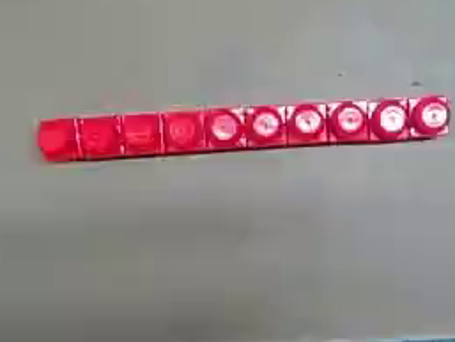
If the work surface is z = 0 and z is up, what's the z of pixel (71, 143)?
approximately 43 millimeters
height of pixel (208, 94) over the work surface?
approximately 0 millimeters
